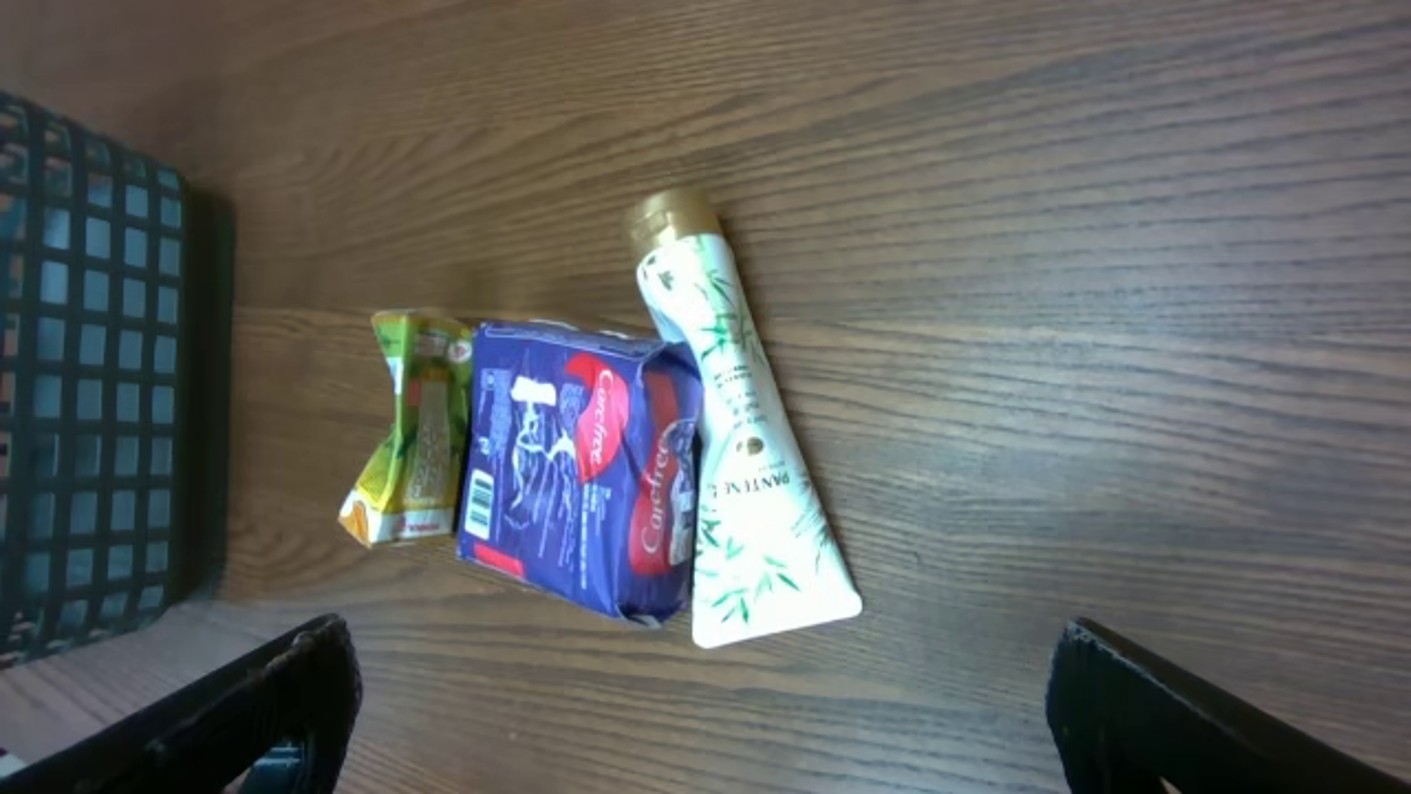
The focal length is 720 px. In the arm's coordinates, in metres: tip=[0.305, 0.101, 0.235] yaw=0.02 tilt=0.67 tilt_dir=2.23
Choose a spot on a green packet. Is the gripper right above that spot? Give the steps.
Green packet: at (400, 506)
Spot straight below the gripper: (937, 519)
Error right in the image ≈ -0.281 m
Error up in the image ≈ 0.000 m
Image right, in the arm's axes = (cos(yaw), sin(yaw)) = (cos(0.02), sin(0.02)) = (1.000, 0.020)
Image up, in the arm's axes = (-sin(yaw), cos(yaw)) = (-0.020, 1.000)
Move = error right × image right + error up × image up = -0.281 × (1.000, 0.020) + 0.000 × (-0.020, 1.000) = (-0.281, -0.006) m
Goal = tip + move = (0.305, 0.101) + (-0.281, -0.006) = (0.024, 0.095) m
Length of the move = √((-0.281)² + (-0.006)²) = 0.281 m
Lined up (within 0.02 m)? 0.281 ≥ 0.02, so no
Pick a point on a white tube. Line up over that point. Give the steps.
White tube: at (772, 587)
Spot straight below the gripper: (937, 519)
Error right in the image ≈ -0.067 m
Error up in the image ≈ -0.030 m
Image right, in the arm's axes = (cos(yaw), sin(yaw)) = (cos(0.02), sin(0.02)) = (1.000, 0.020)
Image up, in the arm's axes = (-sin(yaw), cos(yaw)) = (-0.020, 1.000)
Move = error right × image right + error up × image up = -0.067 × (1.000, 0.020) + (-0.030) × (-0.020, 1.000) = (-0.066, -0.031) m
Goal = tip + move = (0.305, 0.101) + (-0.066, -0.031) = (0.239, 0.070) m
Length of the move = √((-0.066)² + (-0.031)²) = 0.073 m
Lined up to begin with (within 0.02 m)? 0.073 ≥ 0.02, so no
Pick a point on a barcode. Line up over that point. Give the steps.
Barcode: at (481, 484)
Spot straight below the gripper: (937, 519)
Error right in the image ≈ -0.211 m
Error up in the image ≈ 0.013 m
Image right, in the arm's axes = (cos(yaw), sin(yaw)) = (cos(0.02), sin(0.02)) = (1.000, 0.020)
Image up, in the arm's axes = (-sin(yaw), cos(yaw)) = (-0.020, 1.000)
Move = error right × image right + error up × image up = -0.211 × (1.000, 0.020) + 0.013 × (-0.020, 1.000) = (-0.211, 0.009) m
Goal = tip + move = (0.305, 0.101) + (-0.211, 0.009) = (0.094, 0.110) m
Length of the move = √((-0.211)² + 0.009²) = 0.211 m
Lined up to begin with (within 0.02 m)? 0.211 ≥ 0.02, so no
